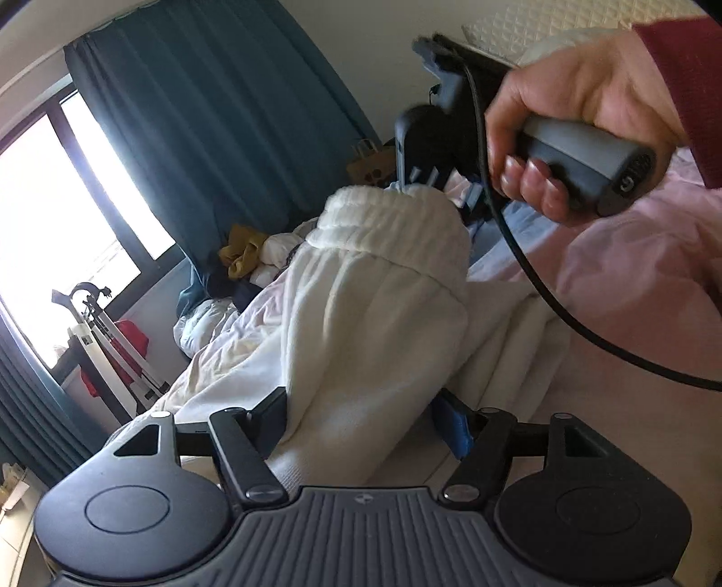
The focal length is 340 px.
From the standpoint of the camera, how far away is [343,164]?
6.419 feet

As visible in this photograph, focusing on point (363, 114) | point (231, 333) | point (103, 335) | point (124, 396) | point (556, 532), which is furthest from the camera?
point (363, 114)

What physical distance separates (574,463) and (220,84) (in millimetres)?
2128

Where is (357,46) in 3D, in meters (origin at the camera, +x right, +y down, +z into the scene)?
(-0.059, -1.679, 1.630)

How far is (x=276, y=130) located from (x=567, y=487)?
2048 millimetres

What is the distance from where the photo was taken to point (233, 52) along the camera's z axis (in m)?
1.468

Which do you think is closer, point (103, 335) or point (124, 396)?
point (124, 396)

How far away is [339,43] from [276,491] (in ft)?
7.963

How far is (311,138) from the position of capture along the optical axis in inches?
71.68

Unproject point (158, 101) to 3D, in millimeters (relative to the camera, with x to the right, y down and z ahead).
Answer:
(-1107, -1127, 1269)

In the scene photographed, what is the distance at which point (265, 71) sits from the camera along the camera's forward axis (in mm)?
1605

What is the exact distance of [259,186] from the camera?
166.0cm

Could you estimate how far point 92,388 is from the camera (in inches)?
43.06

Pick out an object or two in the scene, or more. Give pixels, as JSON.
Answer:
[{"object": "white fleece garment", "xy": [361, 307]}, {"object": "bright window", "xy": [45, 217]}]

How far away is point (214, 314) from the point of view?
120.7 cm

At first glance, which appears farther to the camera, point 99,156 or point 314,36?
point 314,36

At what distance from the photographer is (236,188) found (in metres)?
1.586

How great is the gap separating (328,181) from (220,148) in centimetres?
67.1
